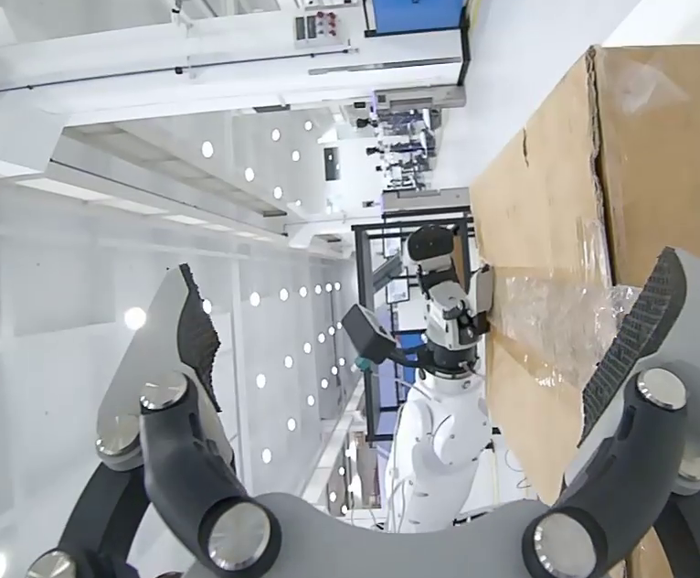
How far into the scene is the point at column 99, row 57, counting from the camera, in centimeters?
Estimated at 385.6 centimeters.

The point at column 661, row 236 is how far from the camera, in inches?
It's about 5.8 inches away.

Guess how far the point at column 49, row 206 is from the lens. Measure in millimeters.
I'd say 4645 millimeters.

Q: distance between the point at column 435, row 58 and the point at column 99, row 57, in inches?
Looks like 118.9 inches.

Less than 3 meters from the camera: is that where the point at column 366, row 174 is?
No.

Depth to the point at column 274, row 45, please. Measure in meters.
I'd say 3.987 meters.

